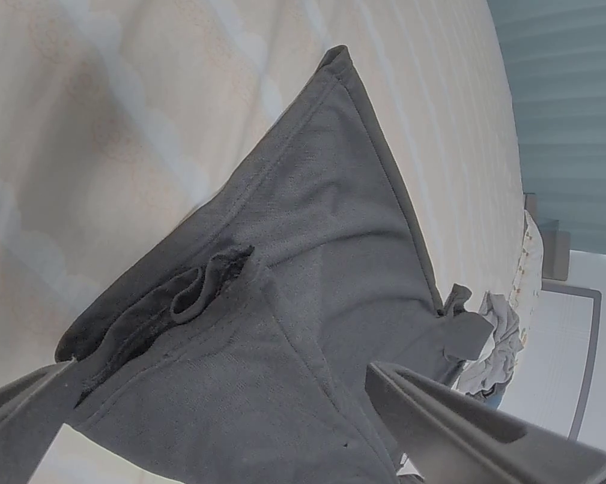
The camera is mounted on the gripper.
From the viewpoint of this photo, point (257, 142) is 6.8 inches away.
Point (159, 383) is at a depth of 5.3 inches.
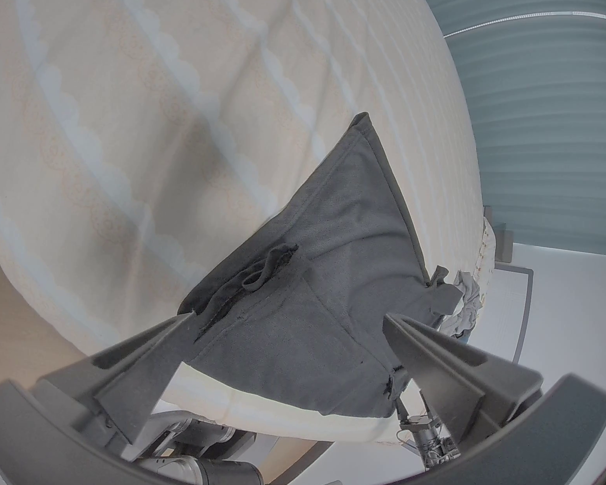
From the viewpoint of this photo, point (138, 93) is 3.1 inches away.
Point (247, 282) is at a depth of 5.9 inches.
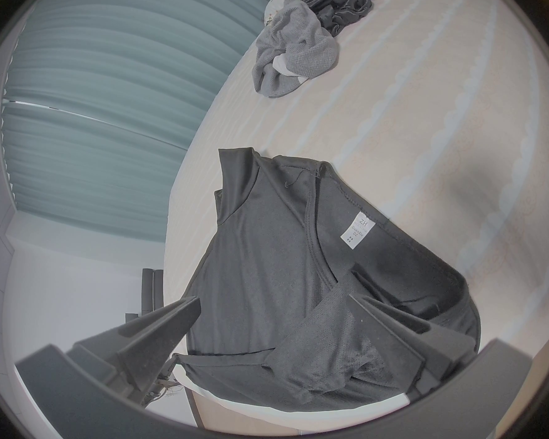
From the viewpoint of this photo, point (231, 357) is 9.1 inches away.
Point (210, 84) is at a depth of 39.8 inches.
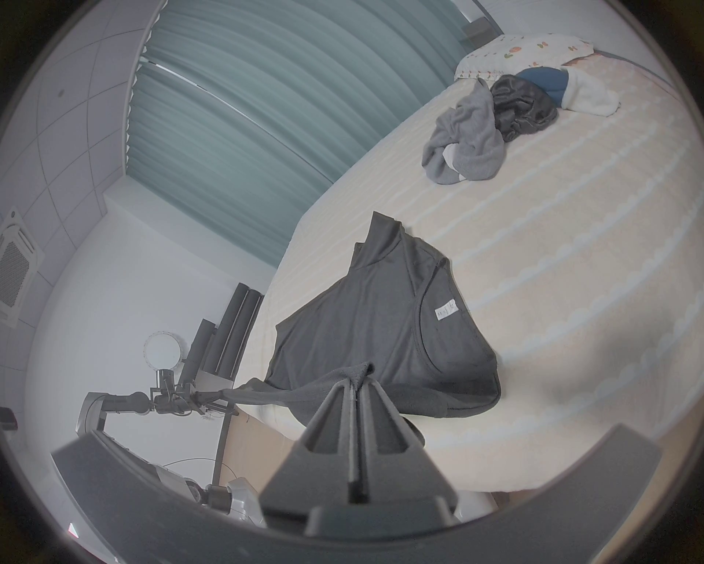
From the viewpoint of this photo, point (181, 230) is 75.0 inches away.
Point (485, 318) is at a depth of 8.0 inches.
